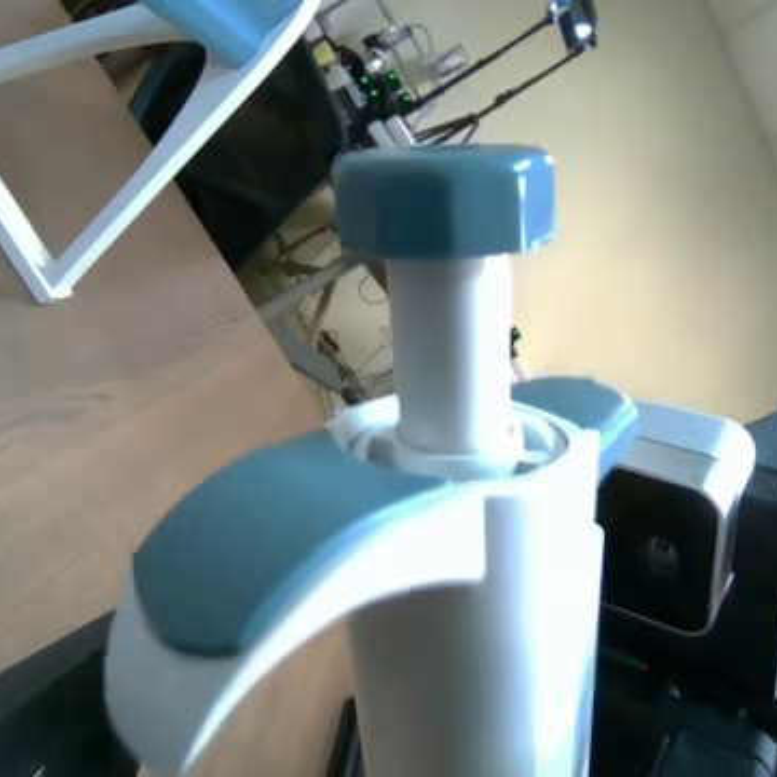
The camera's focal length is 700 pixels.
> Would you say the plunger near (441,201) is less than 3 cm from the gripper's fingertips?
No.
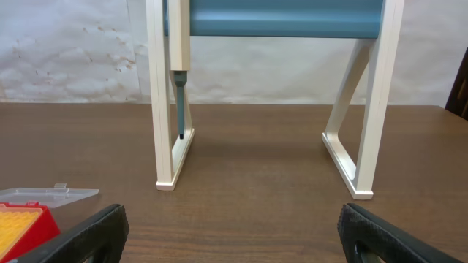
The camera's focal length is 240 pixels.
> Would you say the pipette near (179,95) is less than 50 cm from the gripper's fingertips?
Yes.
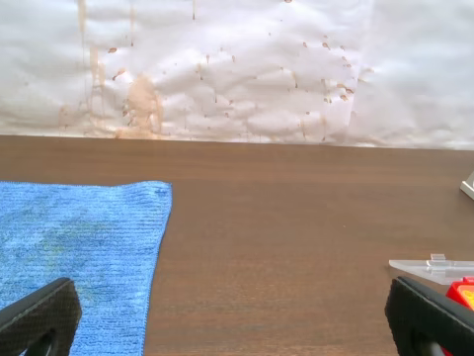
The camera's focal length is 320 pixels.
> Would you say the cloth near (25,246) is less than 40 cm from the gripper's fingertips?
Yes.
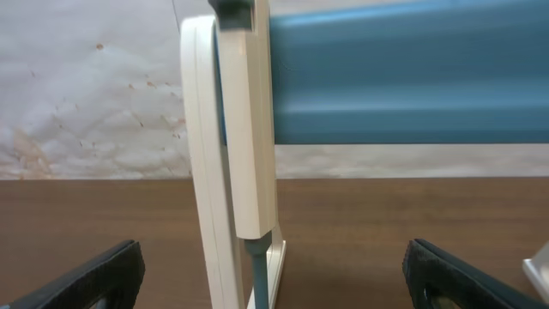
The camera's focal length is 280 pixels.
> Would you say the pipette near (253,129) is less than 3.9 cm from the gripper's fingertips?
No.
